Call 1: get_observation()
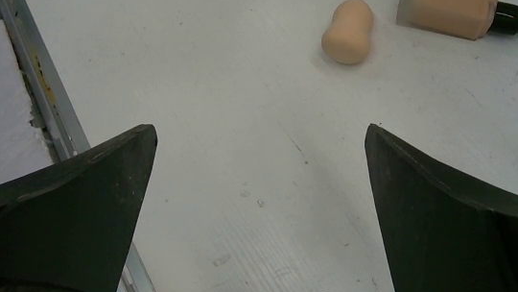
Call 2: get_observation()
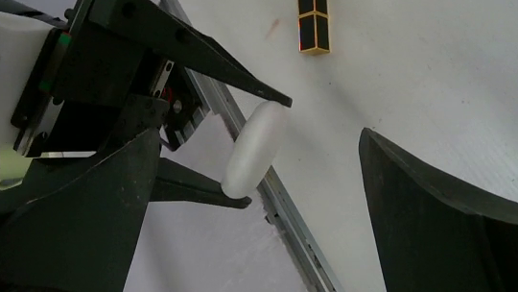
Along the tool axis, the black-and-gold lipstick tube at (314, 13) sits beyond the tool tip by 214 mm.
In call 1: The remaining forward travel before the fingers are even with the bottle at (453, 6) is 149 mm.
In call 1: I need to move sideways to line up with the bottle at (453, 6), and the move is 139 mm right.
